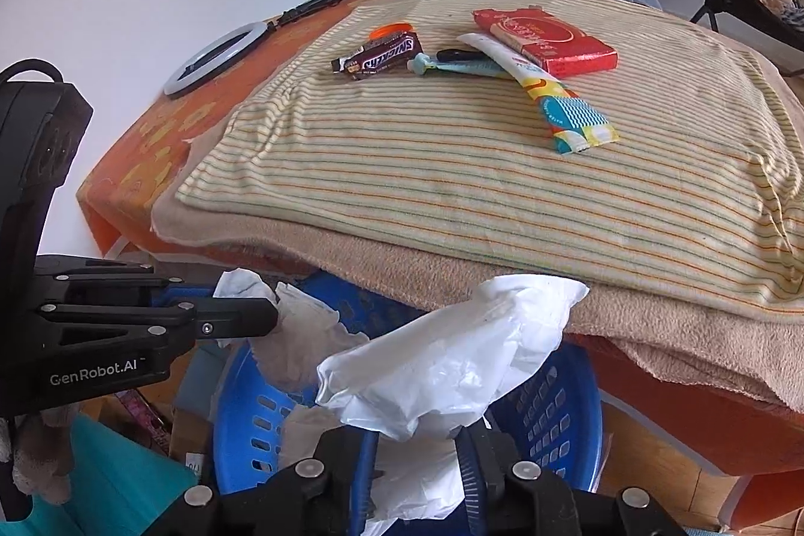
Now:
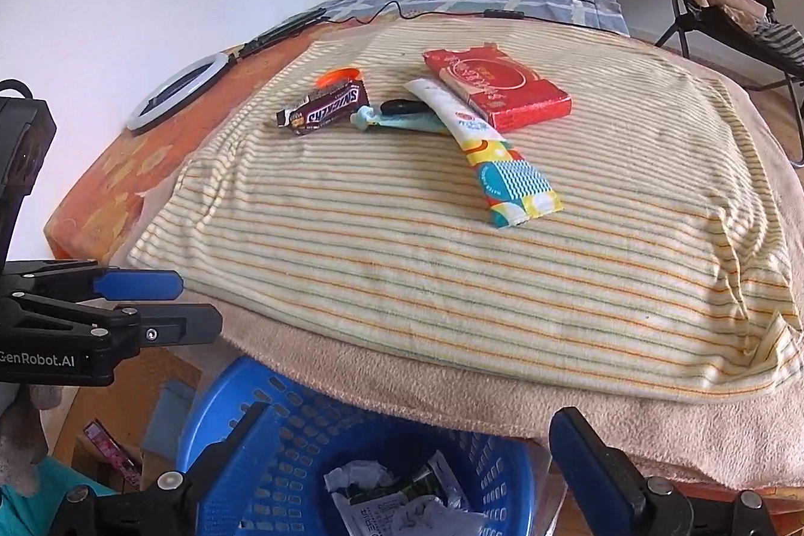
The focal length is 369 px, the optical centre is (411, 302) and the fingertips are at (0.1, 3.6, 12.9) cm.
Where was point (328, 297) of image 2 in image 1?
[399, 211]
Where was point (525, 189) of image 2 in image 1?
[585, 120]
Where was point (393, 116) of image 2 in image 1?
[450, 62]
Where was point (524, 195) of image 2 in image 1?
[584, 125]
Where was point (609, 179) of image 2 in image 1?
[657, 122]
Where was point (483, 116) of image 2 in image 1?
[537, 63]
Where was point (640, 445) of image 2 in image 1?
[710, 353]
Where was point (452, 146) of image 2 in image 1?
[509, 87]
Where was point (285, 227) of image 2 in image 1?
[349, 155]
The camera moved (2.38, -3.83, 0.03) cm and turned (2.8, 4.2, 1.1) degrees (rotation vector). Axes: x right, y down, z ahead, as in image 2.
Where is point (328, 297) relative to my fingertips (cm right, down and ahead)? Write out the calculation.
Same point in image 1: (399, 211)
Lens distortion: small
Without the rotation = (399, 211) rotated by (-2.8, -4.2, -1.1) degrees = (371, 230)
Disparity in y = 230 - 297 = -67 px
Pixels from centre = 230 - 302 = -72 px
Depth = (focal length · move down - pixels from centre · move ahead) / disparity = (369 · (-3.83) - (-72) · 0.03) / (-67) = (-1413.27 - (-2.16)) / (-67) = -1411.11 / (-67) = 21.1 cm
Right of the camera ≈ -4.9 cm
Down from the camera ≈ -0.3 cm
Offset = (right, down, depth) - fingertips = (-4.9, -0.3, 21.1) - (0.1, 3.6, 12.9) = (-5.0, -3.9, 8.2) cm
If I closed now, would that point be between the fingertips? no
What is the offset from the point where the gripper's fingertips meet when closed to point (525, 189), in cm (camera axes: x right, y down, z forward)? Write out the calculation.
Same point in image 1: (585, 120)
Lens distortion: too large to triangulate
Depth ≈ 20.2 cm
Right of the camera ≈ 6.7 cm
Down from the camera ≈ -6.6 cm
Offset = (right, down, depth) - fingertips = (6.7, -6.6, 20.2) - (0.1, 3.6, 12.9) = (6.6, -10.2, 7.3) cm
If I closed now, would that point be between the fingertips? no
